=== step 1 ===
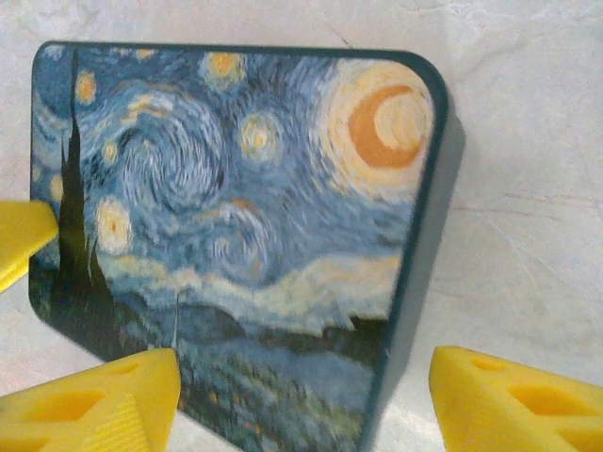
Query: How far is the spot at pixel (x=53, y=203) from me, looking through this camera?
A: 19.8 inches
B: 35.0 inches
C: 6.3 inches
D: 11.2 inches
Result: C: 6.3 inches
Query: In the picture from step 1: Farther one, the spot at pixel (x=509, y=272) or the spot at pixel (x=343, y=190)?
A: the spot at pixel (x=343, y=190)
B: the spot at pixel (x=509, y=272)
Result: B: the spot at pixel (x=509, y=272)
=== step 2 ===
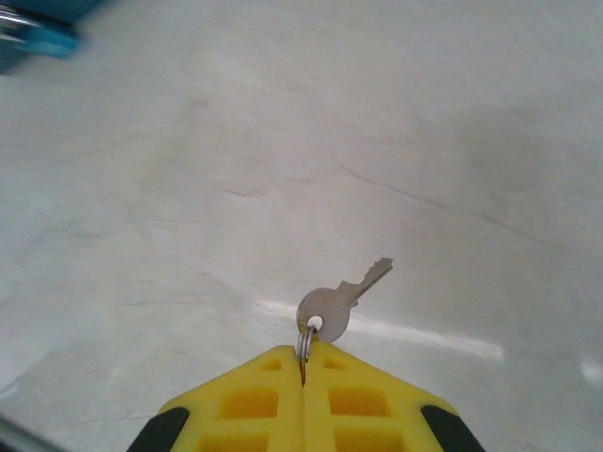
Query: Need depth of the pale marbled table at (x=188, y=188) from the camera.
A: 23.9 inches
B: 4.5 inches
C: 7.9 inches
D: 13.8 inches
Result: C: 7.9 inches
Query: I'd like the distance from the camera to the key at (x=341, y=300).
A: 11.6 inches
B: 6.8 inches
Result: B: 6.8 inches
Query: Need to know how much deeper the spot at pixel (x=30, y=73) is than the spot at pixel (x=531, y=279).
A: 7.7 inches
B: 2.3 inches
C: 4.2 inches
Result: C: 4.2 inches
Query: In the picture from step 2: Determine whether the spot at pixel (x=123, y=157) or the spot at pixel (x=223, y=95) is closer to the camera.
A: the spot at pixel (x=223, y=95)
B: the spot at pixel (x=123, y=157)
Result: A: the spot at pixel (x=223, y=95)
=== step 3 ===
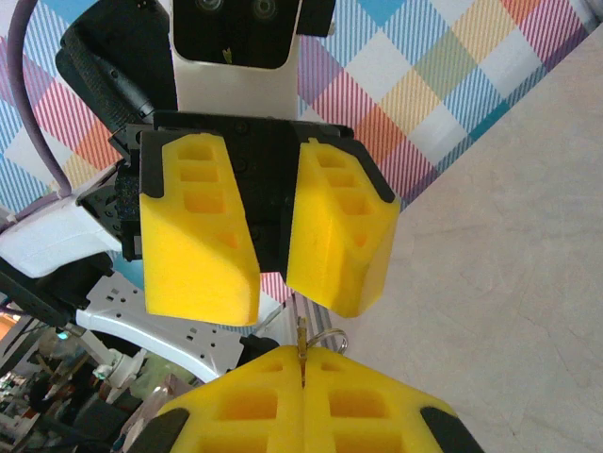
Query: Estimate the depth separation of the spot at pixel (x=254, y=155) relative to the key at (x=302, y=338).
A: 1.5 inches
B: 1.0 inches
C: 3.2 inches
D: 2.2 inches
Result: D: 2.2 inches
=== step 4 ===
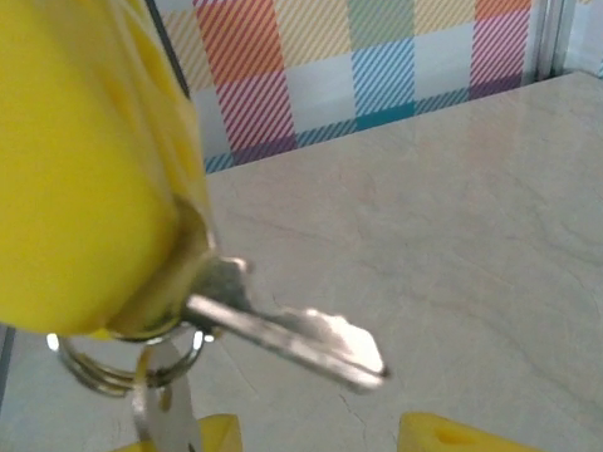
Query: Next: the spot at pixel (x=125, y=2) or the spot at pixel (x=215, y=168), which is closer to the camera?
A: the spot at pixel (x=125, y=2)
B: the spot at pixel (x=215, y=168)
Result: A: the spot at pixel (x=125, y=2)
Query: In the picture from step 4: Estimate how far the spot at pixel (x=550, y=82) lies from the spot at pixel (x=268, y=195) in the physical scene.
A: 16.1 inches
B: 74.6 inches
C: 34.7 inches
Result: A: 16.1 inches
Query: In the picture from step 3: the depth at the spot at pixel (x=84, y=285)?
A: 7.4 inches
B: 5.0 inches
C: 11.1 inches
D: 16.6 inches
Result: D: 16.6 inches
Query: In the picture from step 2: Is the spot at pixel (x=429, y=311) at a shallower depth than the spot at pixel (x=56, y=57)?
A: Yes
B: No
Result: A: Yes
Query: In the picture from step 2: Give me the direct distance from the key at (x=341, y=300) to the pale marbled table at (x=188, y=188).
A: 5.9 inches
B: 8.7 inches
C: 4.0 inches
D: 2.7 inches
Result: C: 4.0 inches
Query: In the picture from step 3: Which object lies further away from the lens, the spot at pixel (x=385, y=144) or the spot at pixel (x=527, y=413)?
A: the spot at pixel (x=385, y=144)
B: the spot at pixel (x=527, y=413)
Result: A: the spot at pixel (x=385, y=144)
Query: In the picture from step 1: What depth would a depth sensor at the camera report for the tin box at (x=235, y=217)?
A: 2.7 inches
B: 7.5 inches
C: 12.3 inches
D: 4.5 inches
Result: D: 4.5 inches
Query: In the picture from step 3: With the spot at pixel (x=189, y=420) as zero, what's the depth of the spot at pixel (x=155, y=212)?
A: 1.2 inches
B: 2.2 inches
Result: A: 1.2 inches
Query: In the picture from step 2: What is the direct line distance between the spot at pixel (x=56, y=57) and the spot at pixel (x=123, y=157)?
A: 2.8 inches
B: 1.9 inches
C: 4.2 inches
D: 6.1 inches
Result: A: 2.8 inches
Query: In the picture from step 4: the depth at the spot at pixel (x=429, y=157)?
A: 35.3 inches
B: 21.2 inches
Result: B: 21.2 inches
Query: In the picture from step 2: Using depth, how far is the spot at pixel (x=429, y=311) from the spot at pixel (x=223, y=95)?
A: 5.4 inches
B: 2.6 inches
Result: A: 5.4 inches
